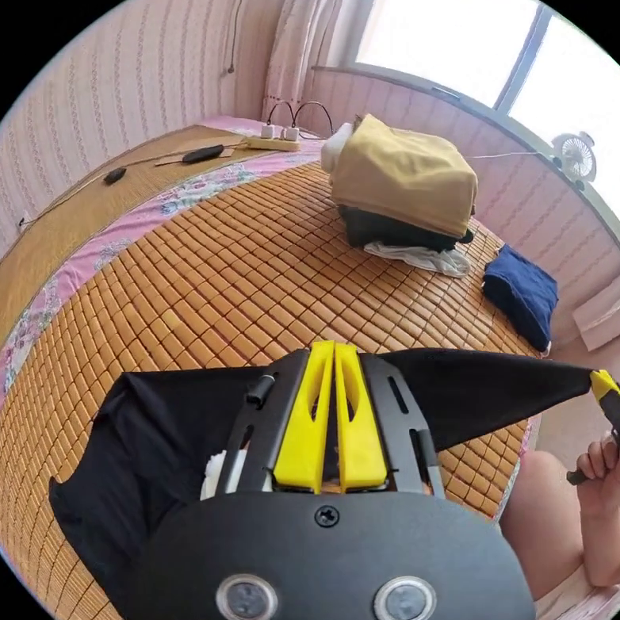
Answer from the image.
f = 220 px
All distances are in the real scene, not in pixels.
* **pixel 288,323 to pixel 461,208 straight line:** 32.3 centimeters.
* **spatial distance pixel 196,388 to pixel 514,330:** 57.0 centimeters.
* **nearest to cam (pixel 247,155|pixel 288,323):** Pixel 288,323.
